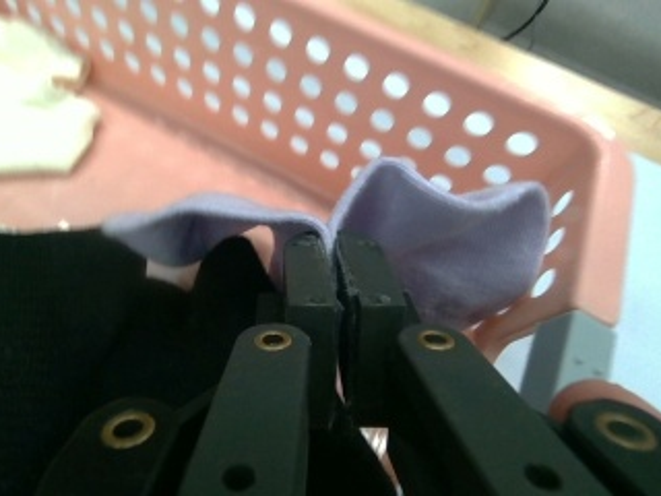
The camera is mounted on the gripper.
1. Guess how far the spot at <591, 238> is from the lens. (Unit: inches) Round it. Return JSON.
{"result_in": 5}
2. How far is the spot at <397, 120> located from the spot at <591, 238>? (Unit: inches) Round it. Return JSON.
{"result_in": 3}
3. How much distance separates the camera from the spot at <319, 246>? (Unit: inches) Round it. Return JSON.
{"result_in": 4}
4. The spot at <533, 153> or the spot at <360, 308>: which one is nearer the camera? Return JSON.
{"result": "spot at <360, 308>"}
